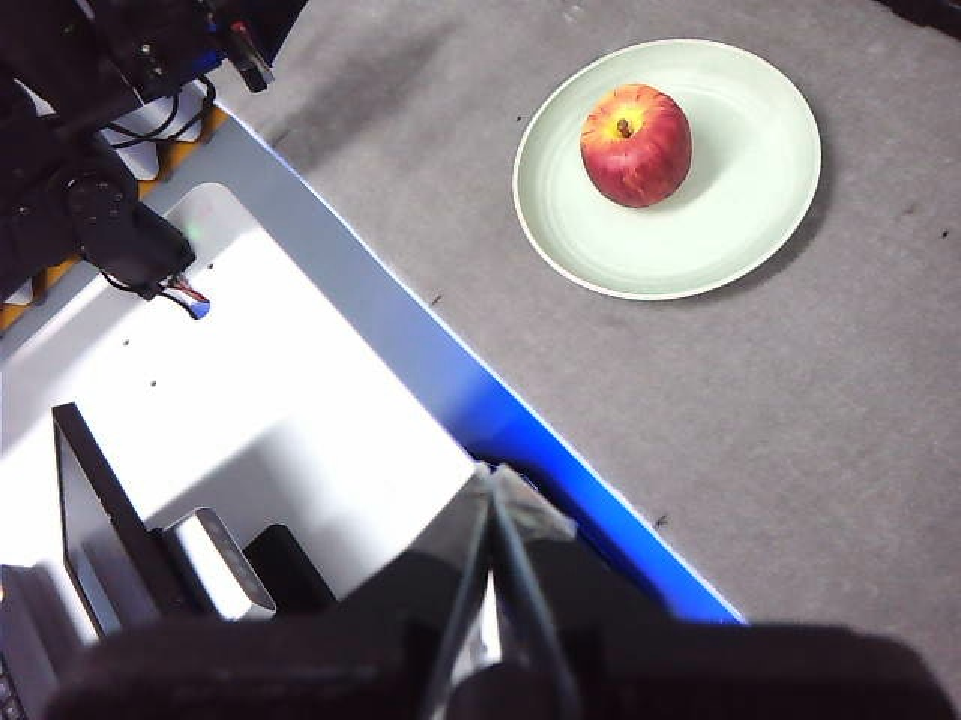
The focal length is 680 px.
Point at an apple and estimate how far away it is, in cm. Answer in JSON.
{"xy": [637, 144], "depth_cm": 40.9}
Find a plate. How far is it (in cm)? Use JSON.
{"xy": [736, 195], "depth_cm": 45.6}
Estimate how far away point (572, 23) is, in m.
0.544
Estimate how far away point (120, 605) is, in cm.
38.0
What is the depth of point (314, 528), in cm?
45.7
